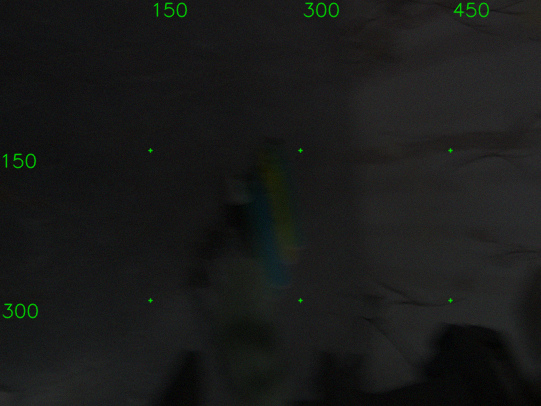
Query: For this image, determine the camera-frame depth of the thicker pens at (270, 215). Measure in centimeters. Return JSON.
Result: {"result_cm": 32.8}
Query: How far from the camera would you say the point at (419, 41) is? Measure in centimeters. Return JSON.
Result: {"result_cm": 66.3}
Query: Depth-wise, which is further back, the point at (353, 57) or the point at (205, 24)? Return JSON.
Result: {"result": "point at (353, 57)"}
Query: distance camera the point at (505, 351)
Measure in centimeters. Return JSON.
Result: {"result_cm": 16.2}
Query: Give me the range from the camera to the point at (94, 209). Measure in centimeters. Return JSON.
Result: {"result_cm": 18.4}
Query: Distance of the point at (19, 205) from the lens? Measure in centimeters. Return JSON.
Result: {"result_cm": 15.2}
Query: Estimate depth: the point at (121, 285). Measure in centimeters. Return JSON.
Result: {"result_cm": 19.9}
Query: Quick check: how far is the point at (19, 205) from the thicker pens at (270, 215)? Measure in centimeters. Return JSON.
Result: {"result_cm": 21.3}
